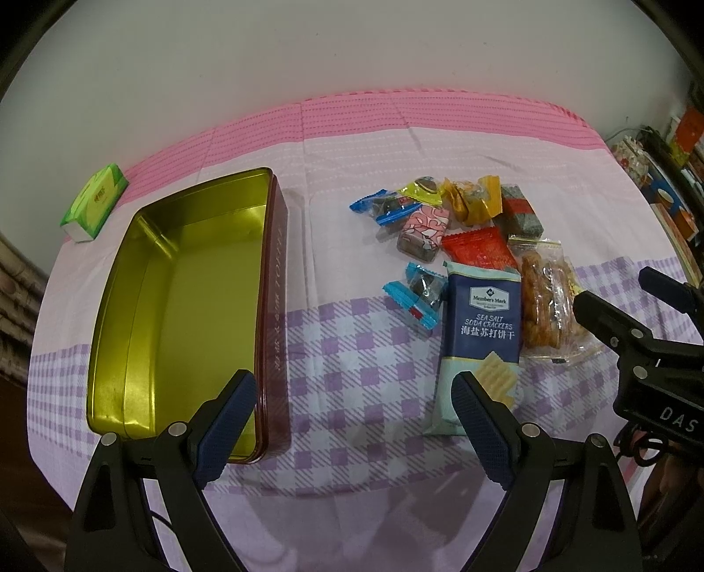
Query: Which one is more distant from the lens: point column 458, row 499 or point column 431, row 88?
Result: Point column 431, row 88.
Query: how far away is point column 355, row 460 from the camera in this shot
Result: Roughly 15.5 centimetres.
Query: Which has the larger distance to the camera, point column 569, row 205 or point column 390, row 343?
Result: Point column 569, row 205.
